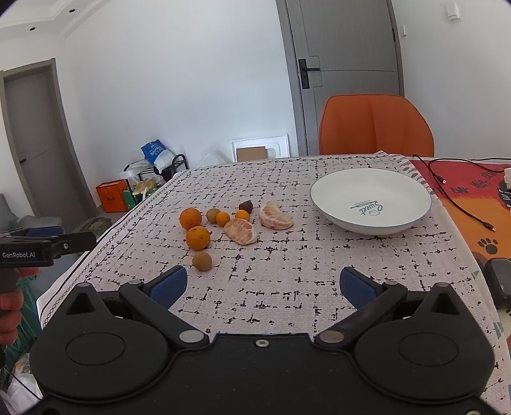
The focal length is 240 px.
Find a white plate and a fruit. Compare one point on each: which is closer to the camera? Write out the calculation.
White plate: at (364, 200), depth ≈ 39.8 cm
Fruit: at (197, 237), depth ≈ 34.8 cm
Depths: 34.8 < 39.8
Closer: fruit
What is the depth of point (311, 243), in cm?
33.2
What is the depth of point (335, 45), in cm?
137.6
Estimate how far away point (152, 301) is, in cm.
7.2
